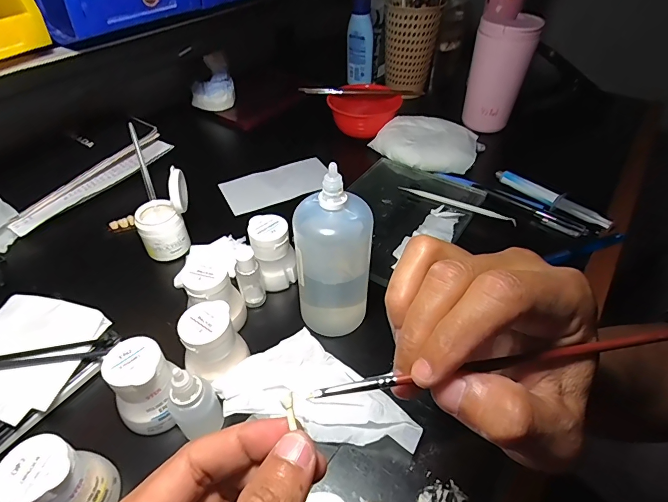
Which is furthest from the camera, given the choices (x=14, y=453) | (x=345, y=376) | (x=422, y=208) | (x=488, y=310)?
(x=422, y=208)

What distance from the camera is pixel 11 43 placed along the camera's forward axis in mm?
316

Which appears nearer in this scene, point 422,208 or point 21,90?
point 422,208

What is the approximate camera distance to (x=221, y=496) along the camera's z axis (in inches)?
6.67

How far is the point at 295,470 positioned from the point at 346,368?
0.181 metres

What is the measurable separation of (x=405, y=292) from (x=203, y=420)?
0.178m

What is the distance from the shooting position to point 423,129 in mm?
552

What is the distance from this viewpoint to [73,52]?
1.201 feet

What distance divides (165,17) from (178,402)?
35.8 centimetres

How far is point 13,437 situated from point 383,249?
1.108ft

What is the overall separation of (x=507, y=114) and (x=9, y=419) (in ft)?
2.136

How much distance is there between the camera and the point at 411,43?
24.91 inches

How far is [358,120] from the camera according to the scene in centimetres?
57.7

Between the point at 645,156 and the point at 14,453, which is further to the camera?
the point at 645,156

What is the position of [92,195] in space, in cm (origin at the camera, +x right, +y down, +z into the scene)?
(-29.7, -6.9, 48.8)

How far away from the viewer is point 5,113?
507mm

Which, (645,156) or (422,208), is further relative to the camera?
(645,156)

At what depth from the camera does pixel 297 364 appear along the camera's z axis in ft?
1.053

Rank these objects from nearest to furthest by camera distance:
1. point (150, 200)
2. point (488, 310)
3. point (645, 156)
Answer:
1. point (488, 310)
2. point (150, 200)
3. point (645, 156)

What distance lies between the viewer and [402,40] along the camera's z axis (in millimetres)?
631

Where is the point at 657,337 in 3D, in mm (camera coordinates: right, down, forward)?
(132, 35, 162)

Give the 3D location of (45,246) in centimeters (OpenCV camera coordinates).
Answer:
(-32.2, -0.5, 44.3)

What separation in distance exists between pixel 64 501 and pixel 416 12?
2.225 ft
